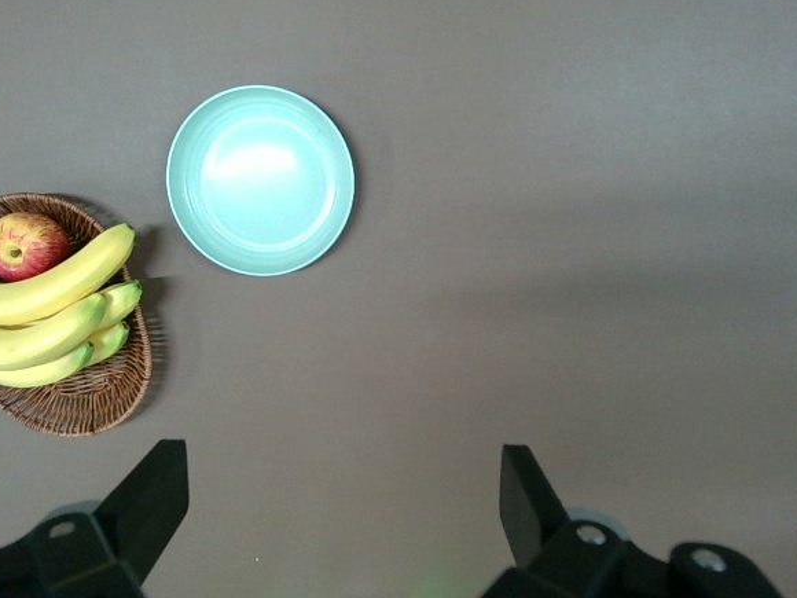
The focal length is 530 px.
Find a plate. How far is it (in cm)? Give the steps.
Pixel: (259, 168)
Opposite edges: (260, 85), (260, 275)
Size in the image = 275 − 85 = 190 px
Actual size ≈ 19.8 cm
Depth = focal length × actual size / size in the image = 530 × 19.8 / 190 = 55.2 cm
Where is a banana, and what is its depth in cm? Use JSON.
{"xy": [14, 303], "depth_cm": 51.9}
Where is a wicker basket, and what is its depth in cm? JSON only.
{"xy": [94, 399], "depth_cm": 62.0}
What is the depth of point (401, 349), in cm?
61.7
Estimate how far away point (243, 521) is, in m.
0.662
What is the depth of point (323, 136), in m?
0.562
